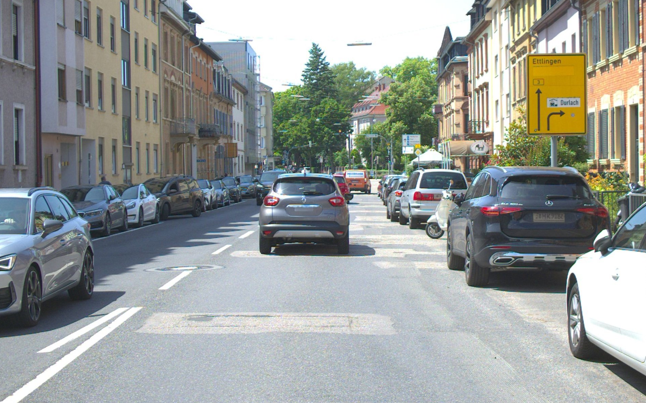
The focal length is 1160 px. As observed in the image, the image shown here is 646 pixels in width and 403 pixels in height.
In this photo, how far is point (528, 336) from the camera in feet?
36.9

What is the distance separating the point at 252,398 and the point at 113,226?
24088 millimetres

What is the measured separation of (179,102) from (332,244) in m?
48.0

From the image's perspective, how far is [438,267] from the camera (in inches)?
761

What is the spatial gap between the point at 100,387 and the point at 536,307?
6.52m

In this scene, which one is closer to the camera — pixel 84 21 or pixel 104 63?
pixel 84 21

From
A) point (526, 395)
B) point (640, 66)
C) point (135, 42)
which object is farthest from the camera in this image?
point (135, 42)

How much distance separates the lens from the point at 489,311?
1328 centimetres

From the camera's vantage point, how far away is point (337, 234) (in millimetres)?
21512

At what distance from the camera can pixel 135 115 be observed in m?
56.0

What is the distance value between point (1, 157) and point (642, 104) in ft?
62.4

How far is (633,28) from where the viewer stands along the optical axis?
34.9m

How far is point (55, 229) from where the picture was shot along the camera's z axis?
13.2m

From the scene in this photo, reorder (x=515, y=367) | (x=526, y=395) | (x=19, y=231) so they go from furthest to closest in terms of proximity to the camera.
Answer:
(x=19, y=231)
(x=515, y=367)
(x=526, y=395)

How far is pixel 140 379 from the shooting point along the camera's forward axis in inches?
352

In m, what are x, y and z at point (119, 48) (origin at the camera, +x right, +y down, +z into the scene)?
(-9.09, -6.80, 51.77)

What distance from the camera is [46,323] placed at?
12.4m

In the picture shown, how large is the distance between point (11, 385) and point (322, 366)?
8.07ft

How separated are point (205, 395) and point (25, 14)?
104 ft

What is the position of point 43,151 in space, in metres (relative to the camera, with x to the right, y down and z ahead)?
(-9.40, -1.66, 39.02)

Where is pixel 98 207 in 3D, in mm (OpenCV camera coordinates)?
(-6107, 165, 31620)

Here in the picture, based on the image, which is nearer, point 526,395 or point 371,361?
point 526,395

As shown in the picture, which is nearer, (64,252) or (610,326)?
(610,326)
